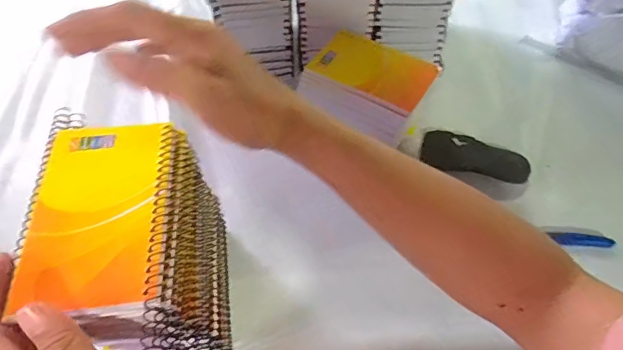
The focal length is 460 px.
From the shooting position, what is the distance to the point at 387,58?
509 mm

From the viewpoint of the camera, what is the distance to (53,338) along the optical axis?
22.8 centimetres

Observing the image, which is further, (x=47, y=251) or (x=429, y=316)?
(x=429, y=316)

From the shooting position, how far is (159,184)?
0.29 metres

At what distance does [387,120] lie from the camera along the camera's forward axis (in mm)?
498

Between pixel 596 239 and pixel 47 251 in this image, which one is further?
pixel 596 239

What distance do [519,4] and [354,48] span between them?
40.9 cm

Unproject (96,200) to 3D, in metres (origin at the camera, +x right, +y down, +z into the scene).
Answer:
(-0.135, 0.015, 0.287)

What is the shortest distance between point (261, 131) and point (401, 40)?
1.310 feet

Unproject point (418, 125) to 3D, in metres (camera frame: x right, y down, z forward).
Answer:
(0.131, -0.062, 0.559)

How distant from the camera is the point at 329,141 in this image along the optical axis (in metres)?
0.27

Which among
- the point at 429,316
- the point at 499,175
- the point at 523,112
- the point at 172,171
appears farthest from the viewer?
the point at 523,112

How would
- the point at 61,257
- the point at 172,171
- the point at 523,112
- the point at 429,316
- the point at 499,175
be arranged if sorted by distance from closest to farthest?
the point at 61,257
the point at 172,171
the point at 429,316
the point at 499,175
the point at 523,112

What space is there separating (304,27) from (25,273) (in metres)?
0.40

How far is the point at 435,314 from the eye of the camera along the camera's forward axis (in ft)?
1.37

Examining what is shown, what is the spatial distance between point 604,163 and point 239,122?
49.6 centimetres

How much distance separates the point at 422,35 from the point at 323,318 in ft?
1.20

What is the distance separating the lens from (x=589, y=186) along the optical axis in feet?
1.87

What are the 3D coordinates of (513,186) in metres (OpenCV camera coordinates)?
(0.220, 0.012, 0.504)

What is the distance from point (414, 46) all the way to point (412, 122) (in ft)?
0.35

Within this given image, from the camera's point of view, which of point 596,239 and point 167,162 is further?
point 596,239

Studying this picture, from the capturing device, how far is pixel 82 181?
29.4 centimetres

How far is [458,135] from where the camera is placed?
530 millimetres
